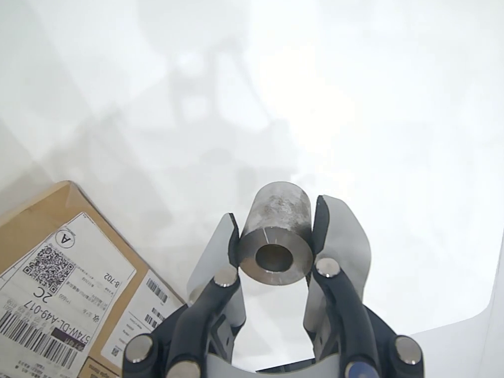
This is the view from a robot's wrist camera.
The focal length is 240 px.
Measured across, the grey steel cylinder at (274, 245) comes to 3 cm.
